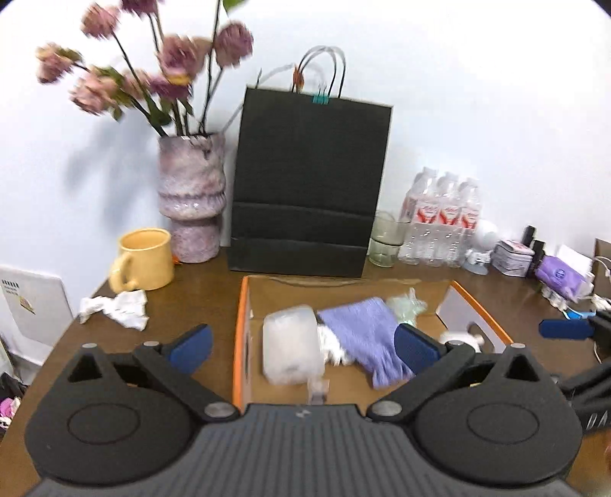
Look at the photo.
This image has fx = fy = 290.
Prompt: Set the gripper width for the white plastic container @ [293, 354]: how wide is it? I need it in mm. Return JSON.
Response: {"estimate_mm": 65}

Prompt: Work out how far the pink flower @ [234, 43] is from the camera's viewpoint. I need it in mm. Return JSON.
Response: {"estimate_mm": 309}

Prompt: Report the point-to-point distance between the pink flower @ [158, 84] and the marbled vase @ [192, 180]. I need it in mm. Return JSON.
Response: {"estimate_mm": 181}

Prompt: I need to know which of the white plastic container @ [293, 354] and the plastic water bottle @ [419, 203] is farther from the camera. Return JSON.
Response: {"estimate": "plastic water bottle"}

